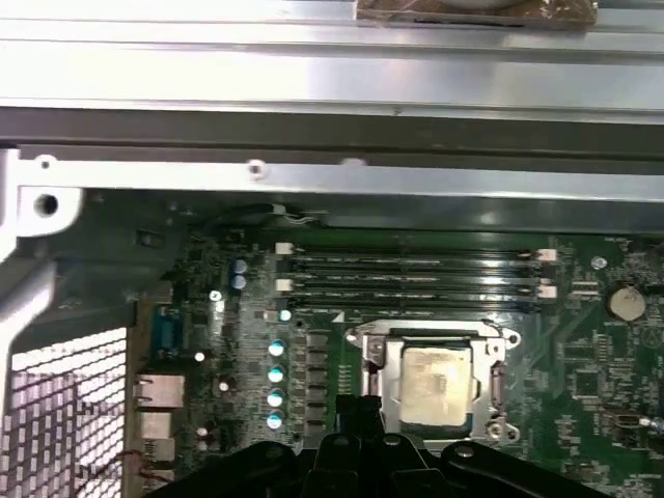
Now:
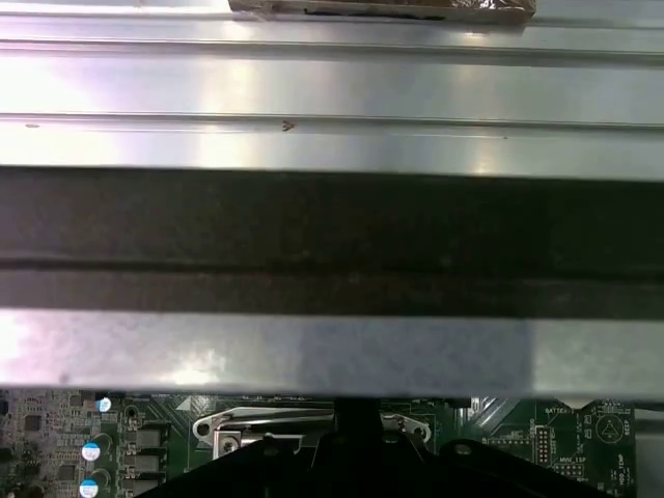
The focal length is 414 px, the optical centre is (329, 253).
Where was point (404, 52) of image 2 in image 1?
[490, 53]
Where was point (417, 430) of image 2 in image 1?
[511, 337]
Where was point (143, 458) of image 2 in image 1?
[313, 354]
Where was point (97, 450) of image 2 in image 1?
[280, 347]
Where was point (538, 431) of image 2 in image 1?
[599, 338]
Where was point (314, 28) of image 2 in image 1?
[420, 33]
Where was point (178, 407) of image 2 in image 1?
[334, 320]
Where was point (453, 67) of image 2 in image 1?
[529, 65]
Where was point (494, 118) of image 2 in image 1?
[561, 106]
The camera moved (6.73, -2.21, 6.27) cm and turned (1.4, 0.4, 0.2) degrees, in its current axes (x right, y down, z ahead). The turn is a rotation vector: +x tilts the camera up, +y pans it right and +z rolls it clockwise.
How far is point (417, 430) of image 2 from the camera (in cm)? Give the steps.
In image 1: (511, 337)
Lens distortion: small
Corrected for the turn = (511, 337) rotated by (-1.4, -0.4, -0.2) degrees = (509, 347)
Shift in x = 509 - 417 = 92 px
Pixels from centre = 509 - 329 = 180 px
Depth = (focal length × move right - pixels from centre × move ahead) / shift = (414 × 6.73 - 180 × 6.27) / 92 = (2786.22 - 1128.6) / 92 = 1657.62 / 92 = 18.0 cm
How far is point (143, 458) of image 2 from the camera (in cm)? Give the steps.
In image 1: (313, 354)
Lens distortion: small
Corrected for the turn = (313, 354) rotated by (-1.4, -0.4, -0.2) degrees = (310, 365)
Shift in x = 310 - 143 = 167 px
Pixels from centre = 310 - 329 = -19 px
Depth = (focal length × move right - pixels from centre × move ahead) / shift = (414 × 6.73 - (-19) × 6.27) / 167 = (2786.22 - (-119.13)) / 167 = 2905.35 / 167 = 17.4 cm
